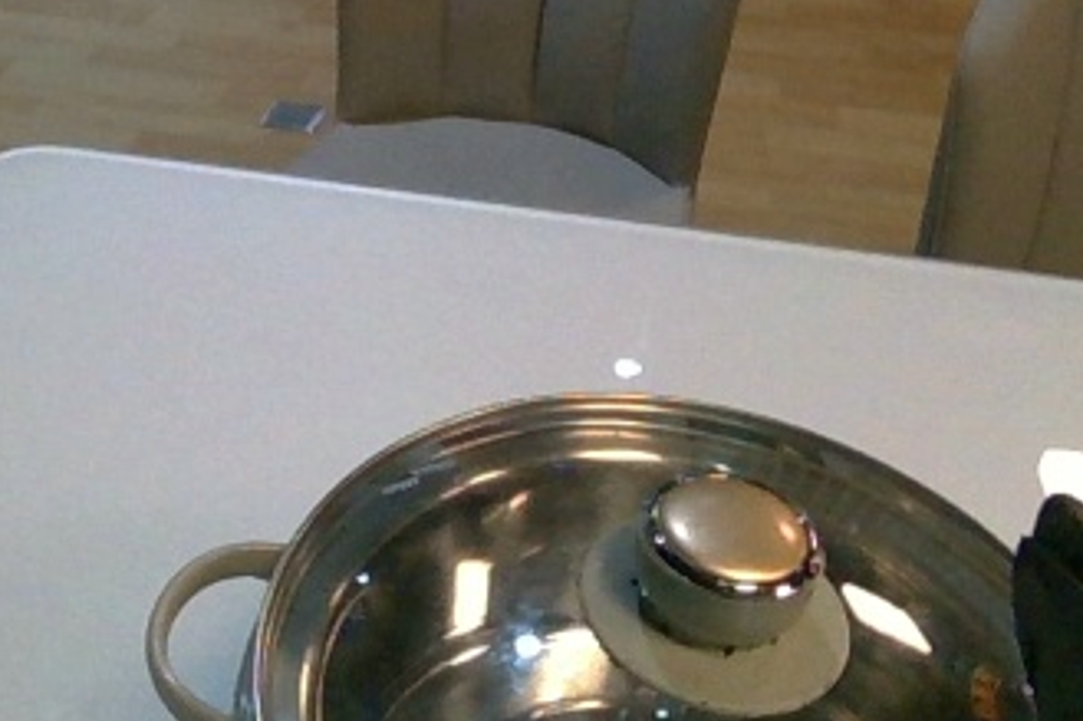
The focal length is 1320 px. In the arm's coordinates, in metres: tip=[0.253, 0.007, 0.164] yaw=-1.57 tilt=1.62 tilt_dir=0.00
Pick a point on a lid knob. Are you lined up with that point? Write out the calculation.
Lid knob: pixel (732, 561)
Where the gripper would land if it went straight down: below the picture
Error right in the picture ≈ 0.095 m
Error up in the picture ≈ 0.182 m
Picture right, in the arm's axes = (cos(yaw), sin(yaw)) = (cos(-1.57), sin(-1.57)) = (0.001, -1.000)
Picture up, in the arm's axes = (-sin(yaw), cos(yaw)) = (1.000, 0.001)
Move = error right · picture right + error up · picture up = 0.095 · (0.001, -1.000) + 0.182 · (1.000, 0.001) = (0.182, -0.095) m
Goal = tip + move = (0.253, 0.007) + (0.182, -0.095) = (0.435, -0.088) m
Distance to move = √(0.182² + (-0.095)²) = 0.205 m
Lined up (within 0.02 m)? 0.205 ≥ 0.02, so no
